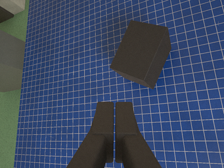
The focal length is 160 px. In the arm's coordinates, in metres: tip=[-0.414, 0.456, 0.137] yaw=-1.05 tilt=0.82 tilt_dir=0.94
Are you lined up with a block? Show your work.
Block: at (142, 53)
Going straight down, the gripper lands at: (159, 118)
Error right in the image ≈ -0.009 m
Error up in the image ≈ 0.093 m
Image right, in the arm's axes = (cos(yaw), sin(yaw)) = (cos(-1.05), sin(-1.05)) = (0.498, -0.867)
Image up, in the arm's axes = (-sin(yaw), cos(yaw)) = (0.867, 0.498)
Move = error right · image right + error up · image up = -0.009 · (0.498, -0.867) + 0.093 · (0.867, 0.498) = (0.076, 0.054) m
Target = tip + move = (-0.414, 0.456) + (0.076, 0.054) = (-0.338, 0.510) m
Distance to move = √(0.076² + 0.054²) = 0.093 m
Lined up (within 0.02 m)? 0.093 ≥ 0.02, so no
